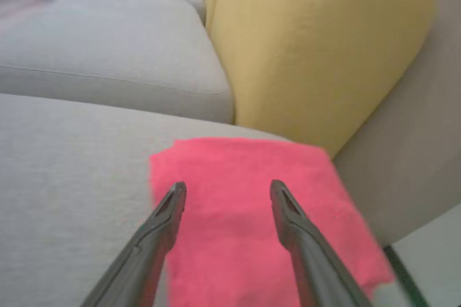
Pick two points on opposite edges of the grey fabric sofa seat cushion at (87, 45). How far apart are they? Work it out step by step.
Actual span ≈ 47.7 cm
Edges: (4, 35), (219, 63)
Span in the image = √((219 − 4)² + (63 − 35)²) = 217 px
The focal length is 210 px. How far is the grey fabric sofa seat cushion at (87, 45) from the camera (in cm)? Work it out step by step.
Distance = focal length × actual span / span in the image = 210 × 47.7 / 217 = 46.2 cm
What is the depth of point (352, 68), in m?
0.41
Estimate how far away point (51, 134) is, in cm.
21.8
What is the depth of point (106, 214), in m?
0.17
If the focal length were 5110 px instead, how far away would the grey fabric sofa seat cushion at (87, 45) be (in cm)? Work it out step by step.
Distance = focal length × actual span / span in the image = 5110 × 47.7 / 217 = 1123.3 cm
